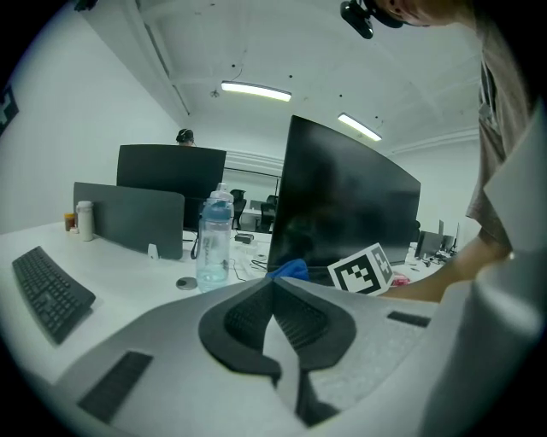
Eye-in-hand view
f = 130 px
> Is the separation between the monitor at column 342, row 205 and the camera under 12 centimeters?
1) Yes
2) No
2)
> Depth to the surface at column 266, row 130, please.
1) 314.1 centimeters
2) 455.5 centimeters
1)
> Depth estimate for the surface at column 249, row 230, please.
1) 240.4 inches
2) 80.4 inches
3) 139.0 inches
3)
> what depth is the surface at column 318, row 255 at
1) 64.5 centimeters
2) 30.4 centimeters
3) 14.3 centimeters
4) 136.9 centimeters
2)
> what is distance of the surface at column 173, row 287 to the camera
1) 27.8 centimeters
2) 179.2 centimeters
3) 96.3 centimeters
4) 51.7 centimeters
1)
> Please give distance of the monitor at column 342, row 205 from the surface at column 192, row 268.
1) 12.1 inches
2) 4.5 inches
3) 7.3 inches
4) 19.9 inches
4)
